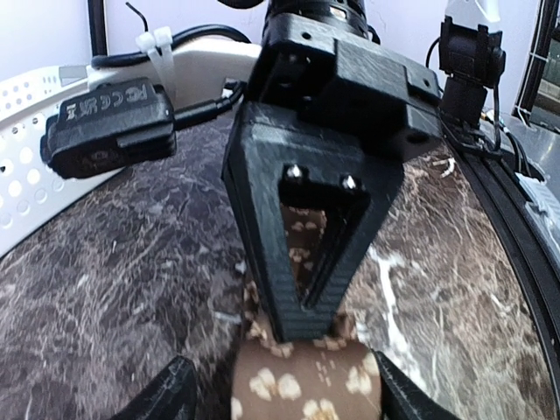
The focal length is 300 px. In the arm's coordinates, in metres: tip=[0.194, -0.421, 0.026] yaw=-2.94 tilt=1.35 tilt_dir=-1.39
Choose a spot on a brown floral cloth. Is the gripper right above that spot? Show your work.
Brown floral cloth: pixel (318, 380)
Spot straight below the gripper: (275, 389)
Offset right in the image ~ 0.009 m
Offset up in the image ~ -0.012 m (measured in the arm's xy plane; from this camera angle, the point appears above the landing spot)
Image right, in the arm's axes = (cos(yaw), sin(yaw)) = (cos(-2.94), sin(-2.94)) = (-0.980, -0.200)
Image up, in the arm's axes = (-sin(yaw), cos(yaw)) = (0.200, -0.980)
Move = offset right * image right + offset up * image up = 0.009 * (-0.980, -0.200) + (-0.012) * (0.200, -0.980) = (-0.011, 0.010) m
New position = tip + move = (0.194, -0.421) + (-0.011, 0.010) = (0.183, -0.411) m
Distance to move = sqrt((-0.011)**2 + 0.010**2) = 0.015 m
Lined up (within 0.02 m)? 0.015 < 0.02, so yes
